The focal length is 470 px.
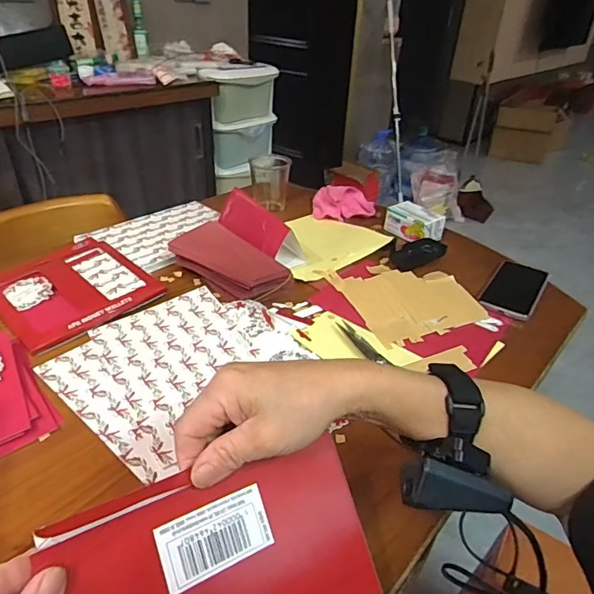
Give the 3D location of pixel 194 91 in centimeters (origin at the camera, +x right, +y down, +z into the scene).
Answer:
(-33.0, -66.3, 150.7)

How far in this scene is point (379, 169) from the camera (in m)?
2.474

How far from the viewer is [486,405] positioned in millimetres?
327

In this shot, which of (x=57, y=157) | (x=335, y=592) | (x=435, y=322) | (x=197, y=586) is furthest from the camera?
(x=57, y=157)

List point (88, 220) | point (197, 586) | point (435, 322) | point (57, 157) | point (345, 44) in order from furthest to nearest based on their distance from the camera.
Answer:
1. point (345, 44)
2. point (57, 157)
3. point (88, 220)
4. point (435, 322)
5. point (197, 586)

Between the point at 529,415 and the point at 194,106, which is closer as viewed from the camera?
the point at 529,415

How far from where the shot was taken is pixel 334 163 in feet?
8.575

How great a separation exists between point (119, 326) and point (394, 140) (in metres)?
2.050

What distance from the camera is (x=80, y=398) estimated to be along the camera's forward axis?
0.523 m

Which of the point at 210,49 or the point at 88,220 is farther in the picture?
the point at 210,49

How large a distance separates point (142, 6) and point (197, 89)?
1.148ft

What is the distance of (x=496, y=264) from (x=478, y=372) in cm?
27.8

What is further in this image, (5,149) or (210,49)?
(210,49)

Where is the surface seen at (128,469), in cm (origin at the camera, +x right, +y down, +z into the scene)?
(-16.4, 16.7, 45.4)

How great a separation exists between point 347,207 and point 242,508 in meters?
0.722

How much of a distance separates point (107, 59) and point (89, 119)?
0.882ft

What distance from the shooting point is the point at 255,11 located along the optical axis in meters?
2.425

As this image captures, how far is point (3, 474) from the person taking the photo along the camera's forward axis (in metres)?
0.445

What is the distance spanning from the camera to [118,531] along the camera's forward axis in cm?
27.5

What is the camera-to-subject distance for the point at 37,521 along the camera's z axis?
409 mm

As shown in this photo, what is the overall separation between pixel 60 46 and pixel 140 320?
1187mm

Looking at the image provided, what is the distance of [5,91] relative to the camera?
116.5 cm

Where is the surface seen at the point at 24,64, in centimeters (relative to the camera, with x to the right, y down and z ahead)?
(-79.4, -67.7, 136.1)
